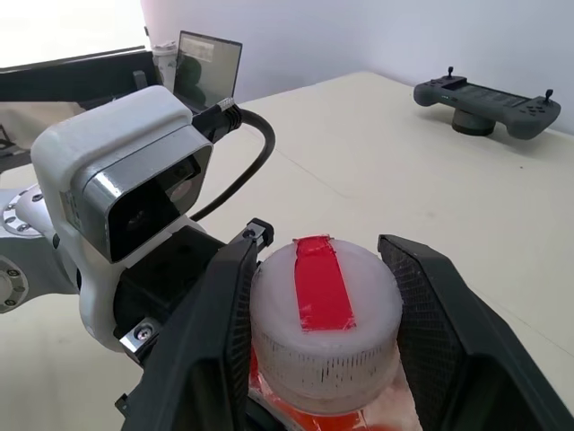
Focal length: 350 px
How wide is the cap at (325, 329) from the gripper's point of view?
[1] 3.3 cm [2] 11.5 cm [3] 21.5 cm [4] 6.1 cm
Answer: 1
Quick one: depth of the cap at (325, 329)?
[1] 3.6 cm [2] 15.6 cm [3] 7.5 cm
Answer: 3
